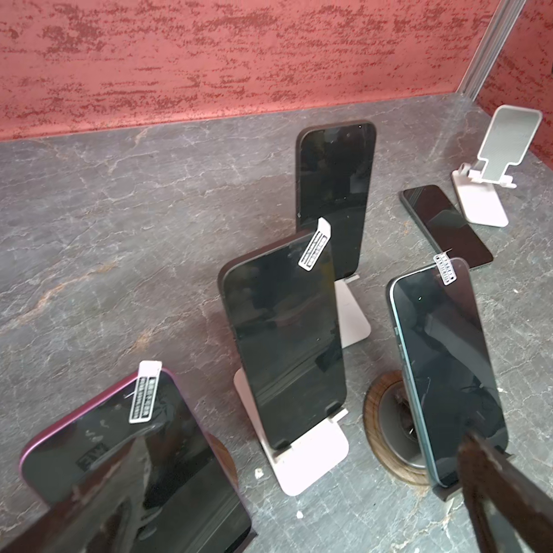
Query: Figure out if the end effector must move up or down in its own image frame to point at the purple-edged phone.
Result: I'd say down.
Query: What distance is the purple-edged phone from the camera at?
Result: 19.3 cm or so.
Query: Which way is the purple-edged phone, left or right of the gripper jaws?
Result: The answer is left.
